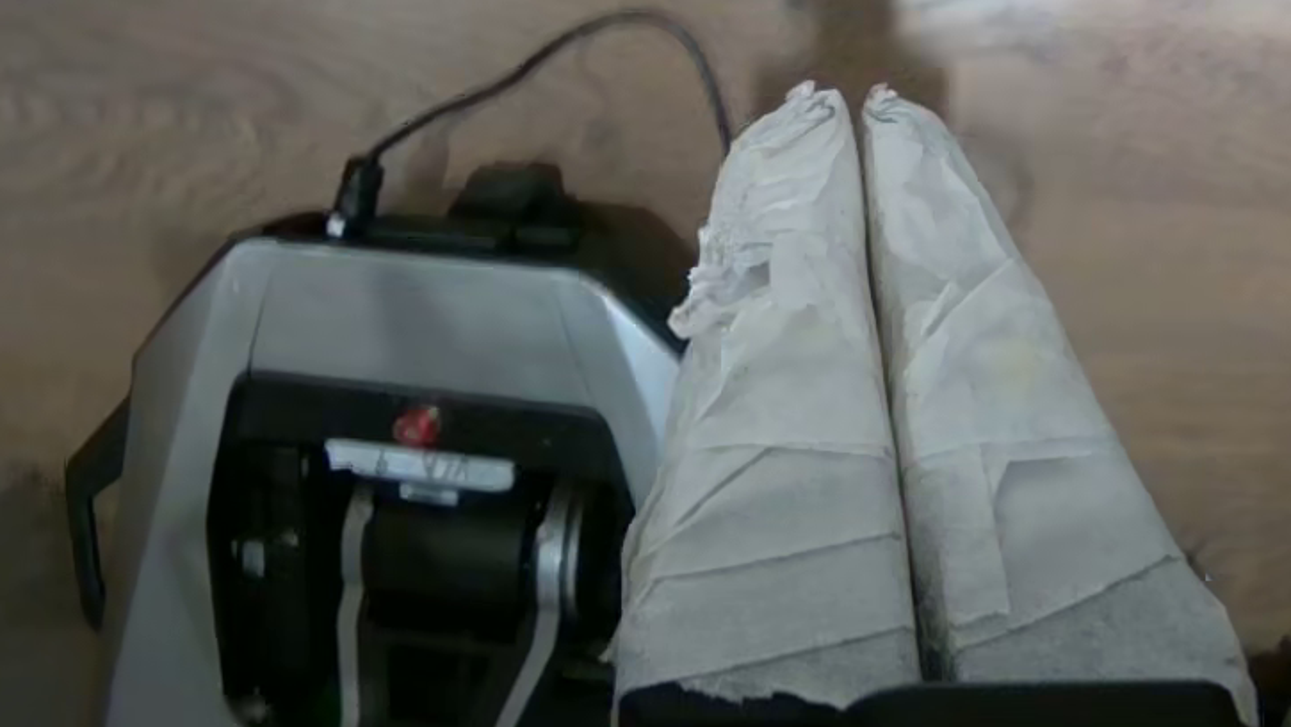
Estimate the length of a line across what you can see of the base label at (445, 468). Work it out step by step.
True size ≈ 13.3 cm
Endpoints: (327, 455), (516, 477)
Size in pixels = √((516 - 327)² + (477 - 455)²) = 190 px
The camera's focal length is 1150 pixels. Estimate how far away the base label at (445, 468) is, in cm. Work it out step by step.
Distance = focal length · true size / size in pixels = 1150 · 13.3 / 190 = 80.5 cm
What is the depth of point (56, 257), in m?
1.07
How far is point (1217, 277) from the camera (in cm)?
89.4
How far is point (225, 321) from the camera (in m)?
0.75
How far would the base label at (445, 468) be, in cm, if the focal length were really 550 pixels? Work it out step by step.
Distance = focal length · true size / size in pixels = 550 · 13.3 / 190 = 38.5 cm
